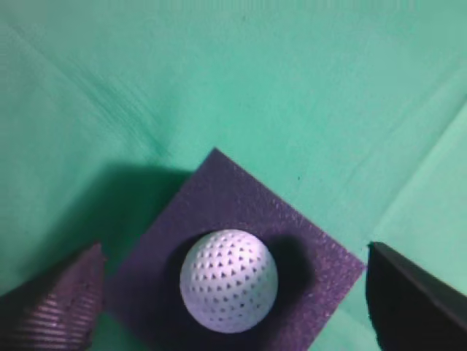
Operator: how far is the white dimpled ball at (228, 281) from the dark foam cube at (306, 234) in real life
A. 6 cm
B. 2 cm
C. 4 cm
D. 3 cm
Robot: C
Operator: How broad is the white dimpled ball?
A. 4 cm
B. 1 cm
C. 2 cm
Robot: A
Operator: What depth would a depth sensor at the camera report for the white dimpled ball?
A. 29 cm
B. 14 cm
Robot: B
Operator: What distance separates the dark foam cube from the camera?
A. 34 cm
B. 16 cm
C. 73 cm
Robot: B
